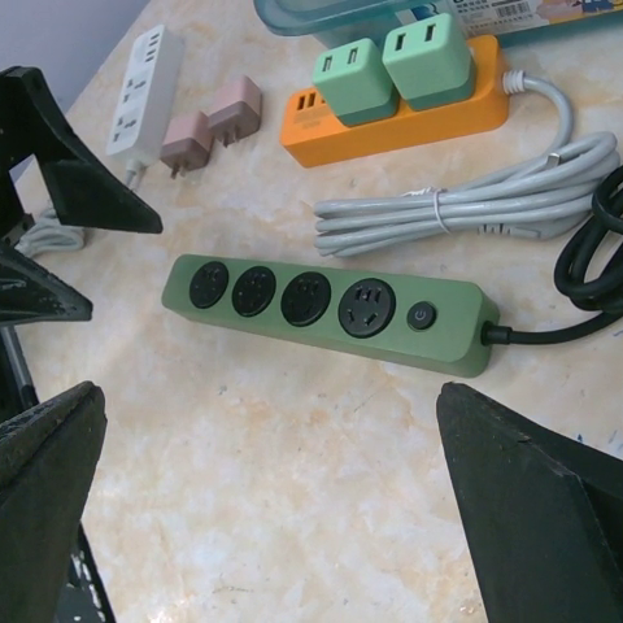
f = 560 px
For the plug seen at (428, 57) to come late in a sideways sweep across the picture, which side should the sweep start on, right or left?
left

In standard image coordinates, is the x value of the plug greater than half the image width?
yes

